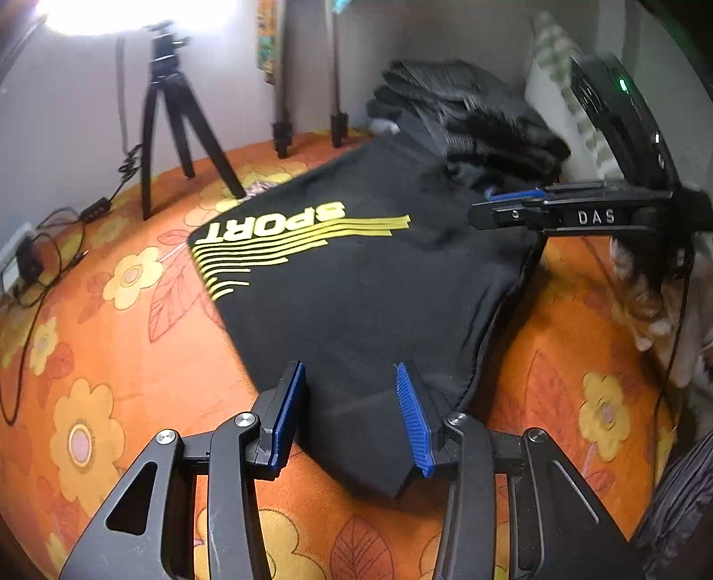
Seen from the camera, the surface at (x=344, y=246) lies at a depth of 20.0 cm.
Seen from the camera, the surface at (x=280, y=90) lies at a depth of 26.0 cm.
Seen from the camera, the surface at (x=352, y=373) lies at a depth of 14.1 cm.
Seen from the camera, the surface at (x=376, y=86) lies at a depth of 36.9 cm.
Seen from the camera, the surface at (x=269, y=406) lies at a depth of 8.4 cm.
